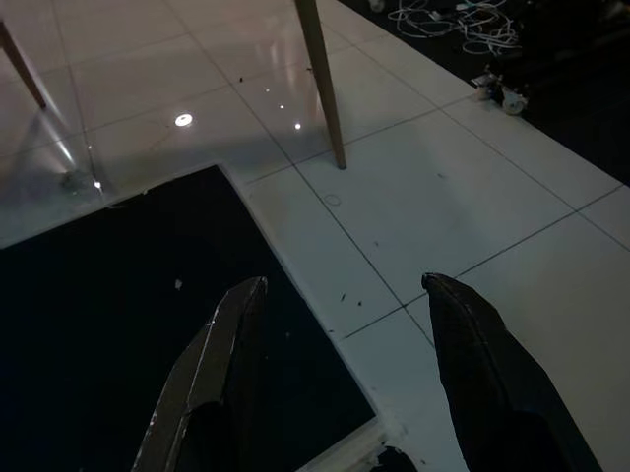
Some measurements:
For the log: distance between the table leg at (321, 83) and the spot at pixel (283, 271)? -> roughly 19.2 in
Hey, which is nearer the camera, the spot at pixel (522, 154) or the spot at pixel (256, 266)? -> the spot at pixel (256, 266)
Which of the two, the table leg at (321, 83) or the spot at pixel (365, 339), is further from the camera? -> the table leg at (321, 83)
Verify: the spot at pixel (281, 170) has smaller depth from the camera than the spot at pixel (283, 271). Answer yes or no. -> no
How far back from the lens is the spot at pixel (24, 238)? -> roughly 43.2 in
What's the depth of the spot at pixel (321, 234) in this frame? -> roughly 41.6 in
